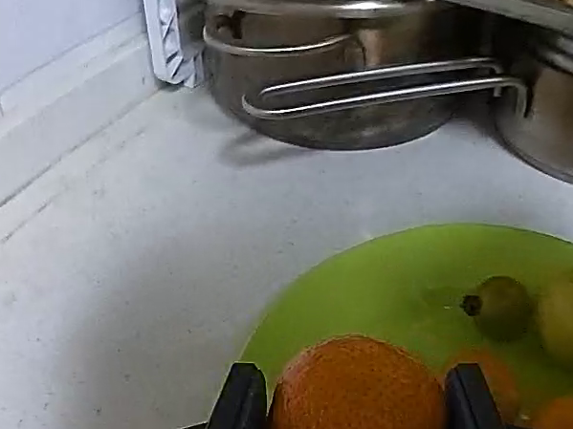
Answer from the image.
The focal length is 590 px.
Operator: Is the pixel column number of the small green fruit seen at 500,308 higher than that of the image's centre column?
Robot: Yes.
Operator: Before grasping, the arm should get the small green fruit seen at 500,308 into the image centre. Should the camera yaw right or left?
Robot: Right.
